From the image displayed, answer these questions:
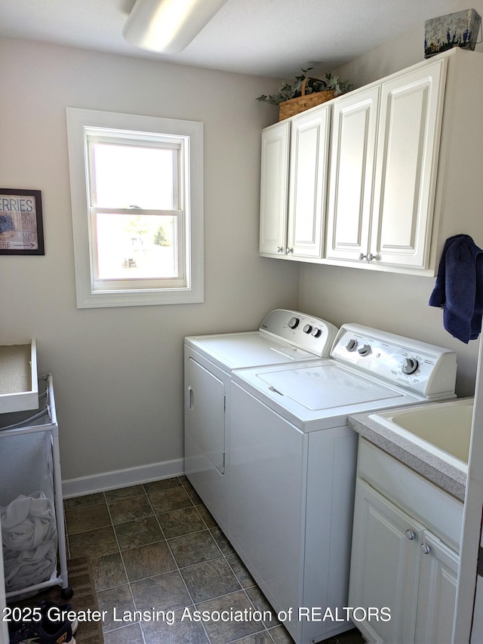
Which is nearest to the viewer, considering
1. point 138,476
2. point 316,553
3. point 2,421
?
point 316,553

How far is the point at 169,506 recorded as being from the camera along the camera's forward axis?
9.02ft

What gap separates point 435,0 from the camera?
1.88m

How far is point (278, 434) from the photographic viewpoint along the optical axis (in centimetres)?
183

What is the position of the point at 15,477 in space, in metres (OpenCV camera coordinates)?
(-1.02, 0.70, 2.09)

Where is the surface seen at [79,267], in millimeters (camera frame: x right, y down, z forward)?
(-915, -307, 2621)

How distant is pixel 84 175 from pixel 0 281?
73 centimetres

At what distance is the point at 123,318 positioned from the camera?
2797 mm

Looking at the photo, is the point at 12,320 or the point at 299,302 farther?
the point at 299,302

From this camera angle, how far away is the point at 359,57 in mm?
2496

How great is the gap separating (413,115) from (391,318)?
1007 mm

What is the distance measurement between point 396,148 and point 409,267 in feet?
1.58

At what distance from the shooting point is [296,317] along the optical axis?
2844 millimetres

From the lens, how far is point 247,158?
2920 mm

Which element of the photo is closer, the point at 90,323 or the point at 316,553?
the point at 316,553

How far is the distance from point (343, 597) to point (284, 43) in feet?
8.39

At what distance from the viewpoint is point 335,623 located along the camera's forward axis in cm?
184

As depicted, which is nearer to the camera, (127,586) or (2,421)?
(127,586)

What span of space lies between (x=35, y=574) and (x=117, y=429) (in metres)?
0.98

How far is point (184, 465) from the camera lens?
10.2 ft

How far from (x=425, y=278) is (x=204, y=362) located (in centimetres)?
124

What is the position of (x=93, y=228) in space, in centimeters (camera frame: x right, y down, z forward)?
(-86, -55, 271)

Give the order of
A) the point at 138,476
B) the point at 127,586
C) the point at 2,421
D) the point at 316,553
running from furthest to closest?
the point at 138,476 → the point at 2,421 → the point at 127,586 → the point at 316,553
